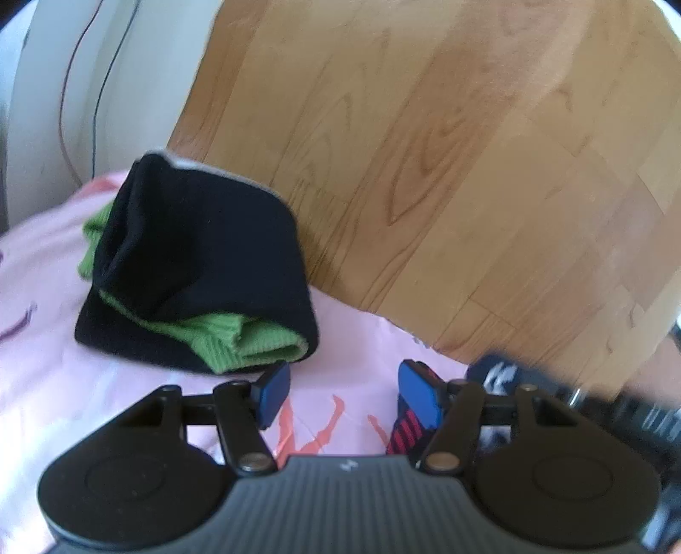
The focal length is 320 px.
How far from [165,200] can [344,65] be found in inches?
8.05

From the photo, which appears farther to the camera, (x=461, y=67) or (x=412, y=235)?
(x=412, y=235)

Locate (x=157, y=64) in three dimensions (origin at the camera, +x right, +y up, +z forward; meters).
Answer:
(-0.253, 0.303, 0.287)

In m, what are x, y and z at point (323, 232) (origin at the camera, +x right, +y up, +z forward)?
(-0.026, 0.065, 0.347)

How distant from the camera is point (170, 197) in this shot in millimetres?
205

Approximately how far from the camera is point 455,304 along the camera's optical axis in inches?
14.21

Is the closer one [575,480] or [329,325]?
[575,480]

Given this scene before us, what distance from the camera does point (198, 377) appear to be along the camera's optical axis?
0.20m

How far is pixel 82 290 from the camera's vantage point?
18.3 cm

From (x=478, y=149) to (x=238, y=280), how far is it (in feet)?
0.82

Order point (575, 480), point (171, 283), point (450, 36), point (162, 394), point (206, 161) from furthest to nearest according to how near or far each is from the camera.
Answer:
point (206, 161) > point (450, 36) > point (171, 283) > point (162, 394) > point (575, 480)

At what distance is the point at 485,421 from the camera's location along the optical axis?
85 mm

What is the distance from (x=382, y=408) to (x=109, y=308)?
227 mm

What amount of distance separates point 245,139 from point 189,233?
0.15 meters

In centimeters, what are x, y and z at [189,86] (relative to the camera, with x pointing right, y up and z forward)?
(-19.6, 25.4, 30.0)

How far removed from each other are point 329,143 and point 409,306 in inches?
7.99

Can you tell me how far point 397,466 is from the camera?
5.8cm

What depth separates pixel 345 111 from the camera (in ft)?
0.90

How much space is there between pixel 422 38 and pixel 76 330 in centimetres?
36.6

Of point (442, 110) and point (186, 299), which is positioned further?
point (442, 110)

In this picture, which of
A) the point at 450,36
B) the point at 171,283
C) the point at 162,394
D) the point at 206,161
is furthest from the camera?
the point at 206,161

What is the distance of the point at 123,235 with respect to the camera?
0.17 metres

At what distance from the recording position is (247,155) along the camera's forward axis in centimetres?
31.1
